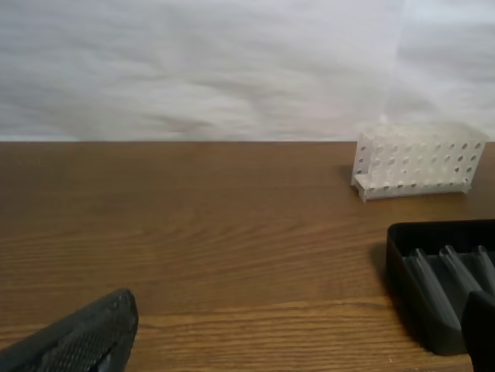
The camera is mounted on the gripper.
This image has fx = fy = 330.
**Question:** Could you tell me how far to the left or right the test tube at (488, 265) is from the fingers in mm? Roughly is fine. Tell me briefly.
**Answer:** 201 mm to the right or so.

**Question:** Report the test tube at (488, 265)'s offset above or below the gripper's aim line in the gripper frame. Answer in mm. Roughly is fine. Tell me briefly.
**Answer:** The gripper should go 162 mm down.

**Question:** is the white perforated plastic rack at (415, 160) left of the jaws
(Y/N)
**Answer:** N

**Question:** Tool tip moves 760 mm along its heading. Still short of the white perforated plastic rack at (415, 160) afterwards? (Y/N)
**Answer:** N

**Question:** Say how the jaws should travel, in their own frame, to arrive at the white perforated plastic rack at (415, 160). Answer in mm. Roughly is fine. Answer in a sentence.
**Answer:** It's 155 mm to the right, 101 mm down and 373 mm forward in the gripper's frame.

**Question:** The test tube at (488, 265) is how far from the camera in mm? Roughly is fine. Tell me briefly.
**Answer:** Estimated at 362 mm.

